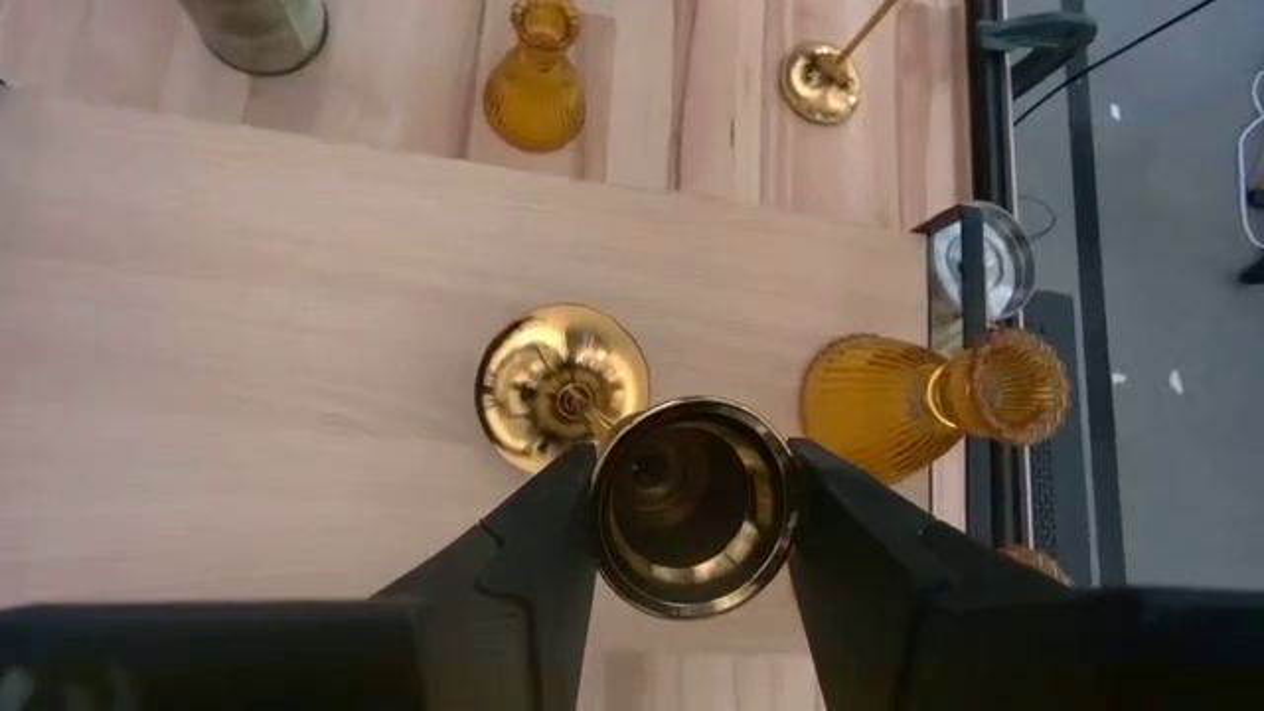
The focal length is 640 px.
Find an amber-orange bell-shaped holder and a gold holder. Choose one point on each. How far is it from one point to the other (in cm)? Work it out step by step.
Amber-orange bell-shaped holder: at (534, 91), depth ~ 40.4 cm
Gold holder: at (818, 68), depth ~ 48.0 cm
Difference in the image plane ~ 20.9 cm
Depth difference = 48.0 - 40.4 = 7.6 cm
Total distance = sqrt(difference in the image plane**2 + depth difference**2) = sqrt(20.9**2 + 7.6**2) = 22.2 cm
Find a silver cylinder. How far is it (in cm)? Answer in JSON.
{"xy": [265, 36], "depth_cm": 37.7}
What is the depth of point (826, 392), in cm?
27.9
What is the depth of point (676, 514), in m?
0.11
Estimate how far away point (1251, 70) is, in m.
1.82
